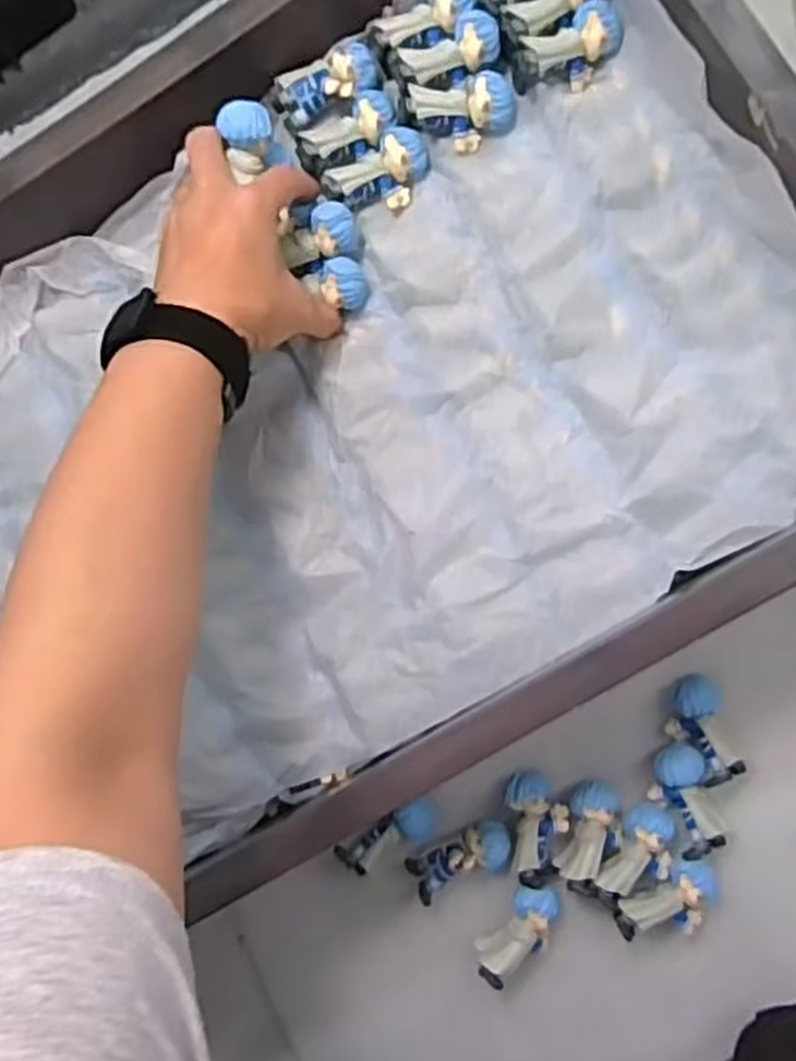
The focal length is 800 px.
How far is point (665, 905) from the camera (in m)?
0.45
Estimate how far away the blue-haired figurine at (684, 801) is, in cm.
46.8
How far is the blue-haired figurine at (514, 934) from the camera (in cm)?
47.7
